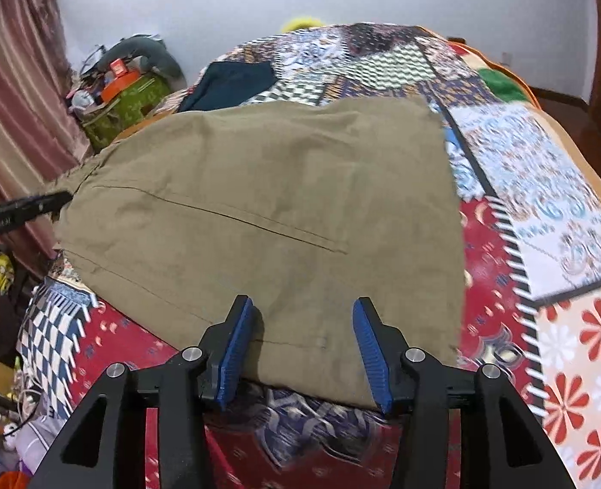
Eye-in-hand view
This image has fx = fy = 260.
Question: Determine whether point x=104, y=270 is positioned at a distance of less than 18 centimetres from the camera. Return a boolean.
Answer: true

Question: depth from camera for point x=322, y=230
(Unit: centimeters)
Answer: About 15.3 centimetres.

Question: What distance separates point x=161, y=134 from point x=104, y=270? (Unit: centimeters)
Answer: approx 13.1 centimetres

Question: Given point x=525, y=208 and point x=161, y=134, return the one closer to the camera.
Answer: Looks like point x=525, y=208.

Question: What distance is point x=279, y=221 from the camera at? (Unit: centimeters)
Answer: About 15.3 centimetres.

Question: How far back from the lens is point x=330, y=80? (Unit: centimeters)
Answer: It's roughly 38.2 centimetres from the lens.

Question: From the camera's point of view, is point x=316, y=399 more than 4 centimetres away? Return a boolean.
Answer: true

